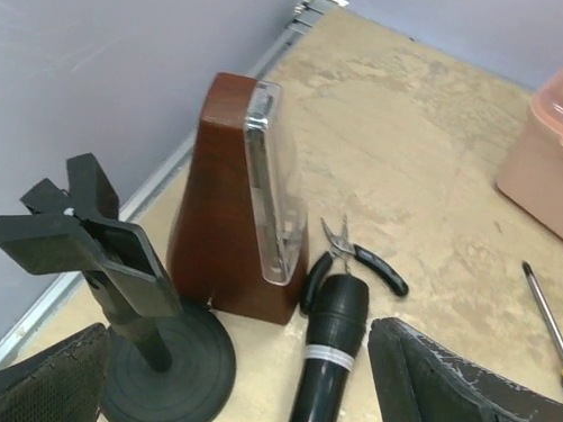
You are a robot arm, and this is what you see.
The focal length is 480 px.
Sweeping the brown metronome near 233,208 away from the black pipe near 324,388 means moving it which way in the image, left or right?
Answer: left
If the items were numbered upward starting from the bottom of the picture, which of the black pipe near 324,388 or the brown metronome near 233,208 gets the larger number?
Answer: the brown metronome
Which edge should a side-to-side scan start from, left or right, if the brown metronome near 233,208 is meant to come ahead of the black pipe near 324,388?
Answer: left
